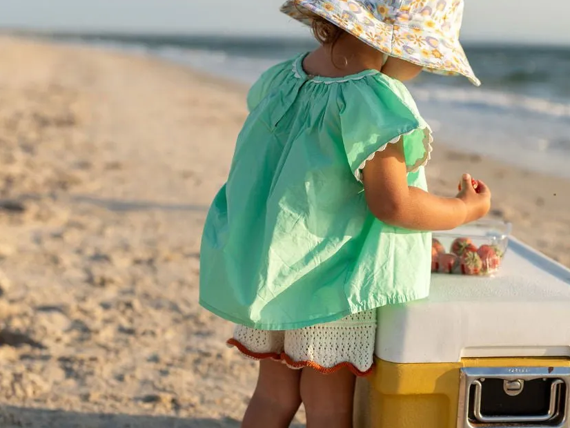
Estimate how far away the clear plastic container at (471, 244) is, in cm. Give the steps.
Endpoints: (431, 246), (507, 246)
True size ≈ 20.4 cm
Size in pixels = 507 − 431 = 76 px
Focal length ≈ 910 px
Depth = focal length × true size ÷ size in pixels = 910 × 20.4 ÷ 76 = 244.3 cm
